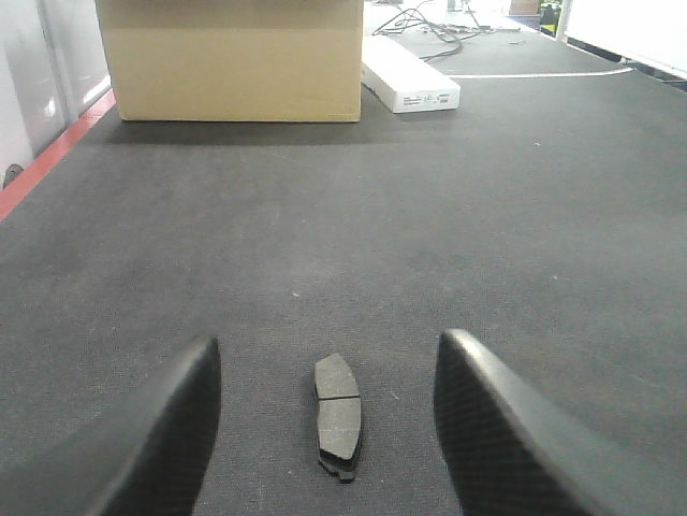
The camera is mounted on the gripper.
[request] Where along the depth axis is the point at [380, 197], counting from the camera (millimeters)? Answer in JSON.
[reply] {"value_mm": 743}
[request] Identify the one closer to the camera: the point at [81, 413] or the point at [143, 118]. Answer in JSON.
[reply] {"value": "point at [81, 413]"}
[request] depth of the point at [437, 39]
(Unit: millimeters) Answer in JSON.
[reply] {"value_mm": 1777}
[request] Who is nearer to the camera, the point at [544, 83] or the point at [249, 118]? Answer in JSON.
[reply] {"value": "point at [249, 118]"}
